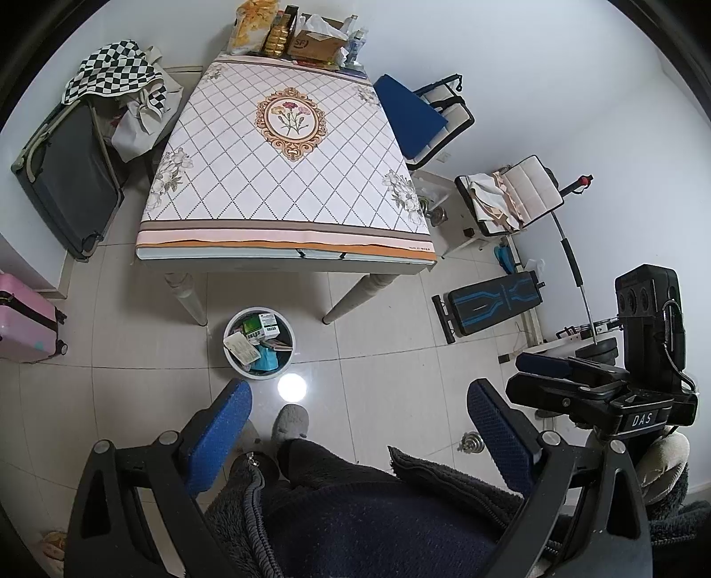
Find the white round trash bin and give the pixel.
(231, 355)
